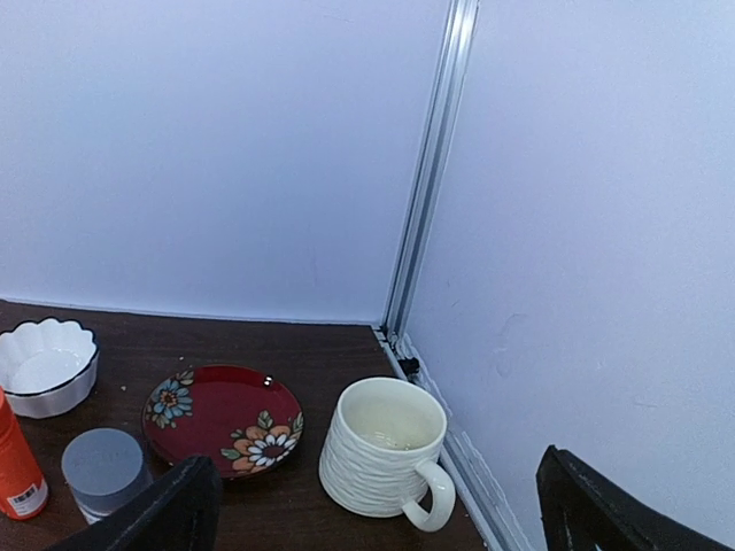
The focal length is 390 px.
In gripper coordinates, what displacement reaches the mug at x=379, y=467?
right by 0.1 inches, then down by 5.9 inches, then forward by 4.7 inches
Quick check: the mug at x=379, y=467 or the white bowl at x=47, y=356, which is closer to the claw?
mug
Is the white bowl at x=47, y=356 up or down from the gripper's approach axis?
down
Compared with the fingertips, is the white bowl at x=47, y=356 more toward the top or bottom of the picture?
top
